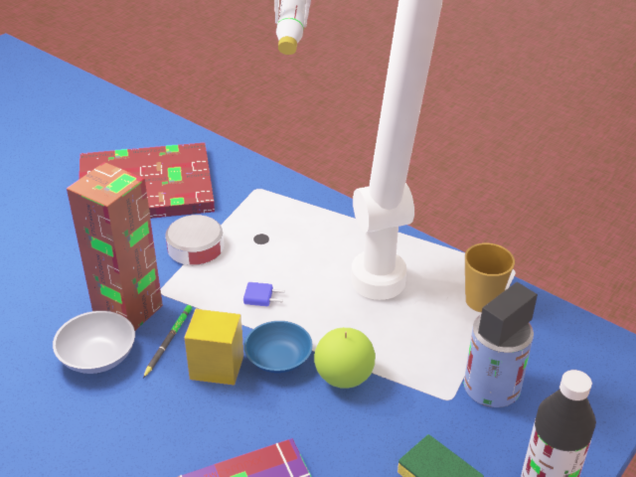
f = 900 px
Which one is more distant from the lens: the bowl at (x=93, y=342) or the bottle at (x=561, y=430)? Answer: Comparing how far the bowl at (x=93, y=342) and the bottle at (x=561, y=430) are from the camera, the farther is the bowl.
Which is nearer to us in this shot, the can at (x=497, y=367) or the cup at (x=487, y=263)? Answer: Depth-wise, of the can at (x=497, y=367) and the cup at (x=487, y=263), the nearer is the can.
Is the point at (x=212, y=151) farther from the camera than the point at (x=284, y=368), or is it the other way around? Answer: Out of the point at (x=212, y=151) and the point at (x=284, y=368), the one further from the camera is the point at (x=212, y=151).
Distance from the cup at (x=487, y=263) to the bowl at (x=93, y=342)? Answer: distance from the bowl at (x=93, y=342) to the cup at (x=487, y=263) is roughly 21.9 inches
Judge whether the point at (x=233, y=274) lies more than 30 inches away from the camera. Answer: yes
